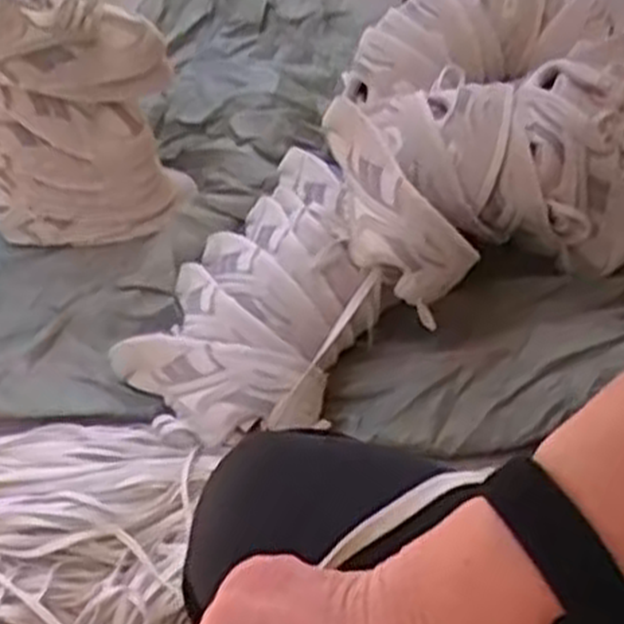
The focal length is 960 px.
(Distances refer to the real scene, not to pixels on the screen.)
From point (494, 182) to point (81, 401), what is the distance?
0.46m

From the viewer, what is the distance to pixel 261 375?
879mm

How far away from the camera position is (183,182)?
3.926ft

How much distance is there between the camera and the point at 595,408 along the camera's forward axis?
302 millimetres

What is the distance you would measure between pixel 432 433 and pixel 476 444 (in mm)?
47

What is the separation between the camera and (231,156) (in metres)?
1.18

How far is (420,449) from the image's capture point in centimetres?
96.7

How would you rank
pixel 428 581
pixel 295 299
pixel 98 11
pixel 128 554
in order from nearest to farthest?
pixel 428 581, pixel 128 554, pixel 295 299, pixel 98 11

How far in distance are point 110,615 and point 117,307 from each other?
0.37 meters

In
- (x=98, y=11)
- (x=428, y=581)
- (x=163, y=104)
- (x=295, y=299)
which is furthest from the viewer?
(x=163, y=104)

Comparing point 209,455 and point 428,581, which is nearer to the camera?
point 428,581

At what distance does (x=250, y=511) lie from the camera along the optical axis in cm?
44.3

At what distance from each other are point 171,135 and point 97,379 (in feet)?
1.28

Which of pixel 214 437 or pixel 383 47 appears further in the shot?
pixel 383 47

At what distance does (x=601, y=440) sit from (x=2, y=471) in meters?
0.66

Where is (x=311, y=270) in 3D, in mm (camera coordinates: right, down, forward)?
(-1, -40, 928)

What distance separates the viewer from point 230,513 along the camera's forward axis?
0.44 meters

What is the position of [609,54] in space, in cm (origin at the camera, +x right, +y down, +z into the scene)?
(36.1, -31.1, 113.8)

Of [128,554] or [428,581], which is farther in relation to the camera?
[128,554]

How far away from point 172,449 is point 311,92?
0.60m

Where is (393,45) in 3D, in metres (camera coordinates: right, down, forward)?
(0.094, -0.308, 1.093)

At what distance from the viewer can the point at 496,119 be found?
928 mm

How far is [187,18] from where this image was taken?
1.39 metres
